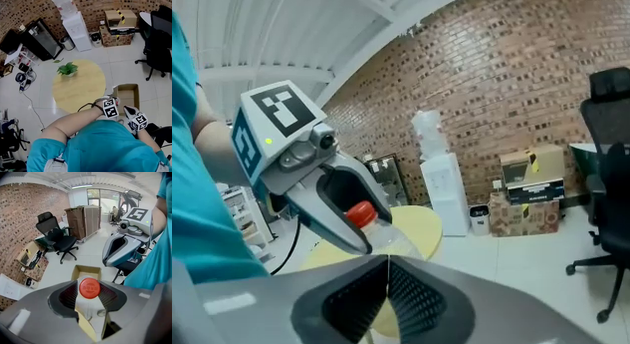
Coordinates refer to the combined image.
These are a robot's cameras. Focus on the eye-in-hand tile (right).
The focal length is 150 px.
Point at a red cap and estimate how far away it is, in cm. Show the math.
Pixel: (361, 214)
Opposite edges: (355, 205), (369, 224)
Span in the image = √((369 - 355)² + (224 - 205)²) = 24 px
Actual span ≈ 2.4 cm
Depth = focal length · actual span / span in the image = 150 · 2.4 / 24 = 15.0 cm
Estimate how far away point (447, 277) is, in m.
0.074
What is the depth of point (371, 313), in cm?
8.3
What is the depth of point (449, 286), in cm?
6.4
